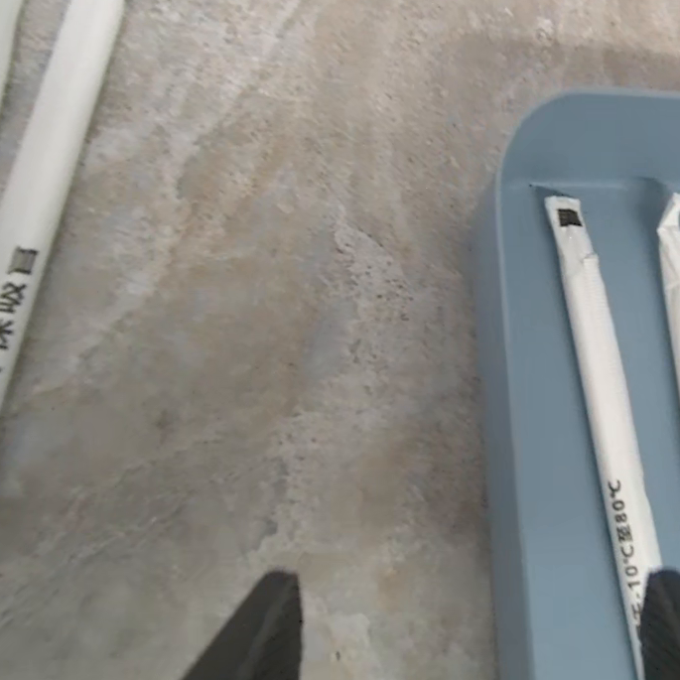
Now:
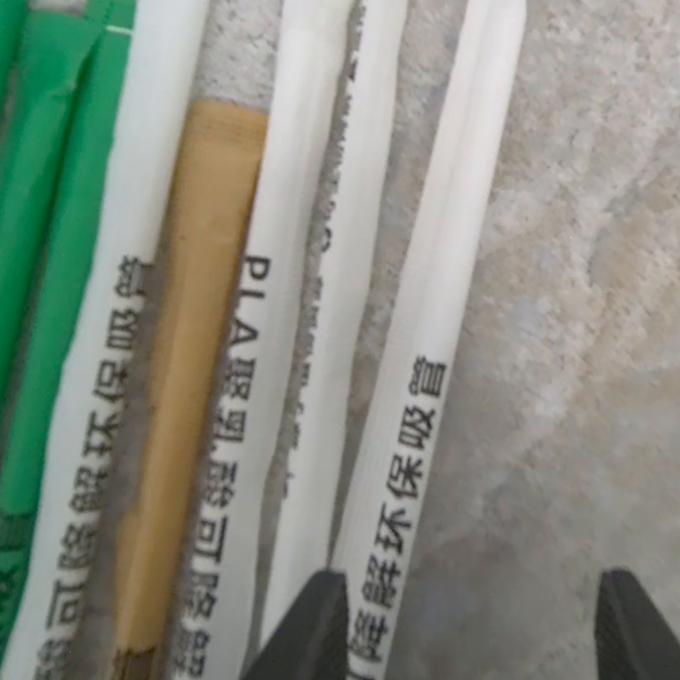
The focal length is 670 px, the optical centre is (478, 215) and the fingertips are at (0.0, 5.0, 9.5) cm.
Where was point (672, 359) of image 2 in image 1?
[245, 251]
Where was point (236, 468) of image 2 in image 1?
out of view
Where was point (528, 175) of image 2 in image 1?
[129, 117]
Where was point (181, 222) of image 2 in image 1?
out of view
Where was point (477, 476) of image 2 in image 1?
[73, 340]
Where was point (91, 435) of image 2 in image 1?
out of view
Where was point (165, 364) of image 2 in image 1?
out of view
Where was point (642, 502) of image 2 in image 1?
[215, 355]
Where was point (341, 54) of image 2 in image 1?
out of view
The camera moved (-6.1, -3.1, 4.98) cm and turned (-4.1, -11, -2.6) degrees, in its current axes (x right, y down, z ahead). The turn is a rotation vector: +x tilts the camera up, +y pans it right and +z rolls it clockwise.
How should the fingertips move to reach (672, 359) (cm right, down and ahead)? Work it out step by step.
In image 1: (245, 251)
Lens distortion: small
With the camera's turn undone = (245, 251) rotated by (4.1, 11, 2.6) degrees = (382, 195)
Parallax in x = 382 - 672 = -290 px
Pixels from centre = 382 - 478 = -96 px
Depth = (focal length * move right - pixels from centre * move ahead) / parallax = (670 * (-6.1) - (-96) * 4.98) / (-290) = (-4087 - (-478.08)) / (-290) = -3608.92 / (-290) = 12.4 cm
Right of the camera ≈ 3.6 cm
Down from the camera ≈ 2.5 cm
Offset = (right, down, depth) - fingertips = (3.6, 2.5, 12.4) - (0.0, 5.0, 9.5) = (3.6, -2.5, 2.9) cm
Between the fingers? no
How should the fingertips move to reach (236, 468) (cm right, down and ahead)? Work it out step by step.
In image 1: out of view, so can't triangulate
Depth by eye ≈ 11.0 cm
Right of the camera ≈ -4.0 cm
Down from the camera ≈ 3.9 cm
Offset = (right, down, depth) - fingertips = (-4.0, 3.9, 11.0) - (0.0, 5.0, 9.5) = (-4.0, -1.1, 1.5) cm
Between the fingers? no
